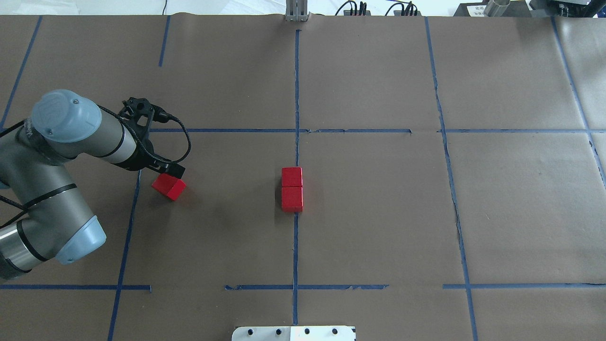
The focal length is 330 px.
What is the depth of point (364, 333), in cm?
72.1
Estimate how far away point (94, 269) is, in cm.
76.4
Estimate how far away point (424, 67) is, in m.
0.974
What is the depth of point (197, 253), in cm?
78.3
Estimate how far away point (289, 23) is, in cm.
102.3
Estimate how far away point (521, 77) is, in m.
0.972
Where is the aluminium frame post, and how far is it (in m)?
(295, 10), 0.992 m
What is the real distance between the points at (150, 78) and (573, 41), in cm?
128.0
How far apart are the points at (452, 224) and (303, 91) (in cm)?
53.0
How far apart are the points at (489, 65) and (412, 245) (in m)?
0.596
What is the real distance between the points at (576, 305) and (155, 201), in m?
1.017
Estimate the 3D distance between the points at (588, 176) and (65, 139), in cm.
114.7
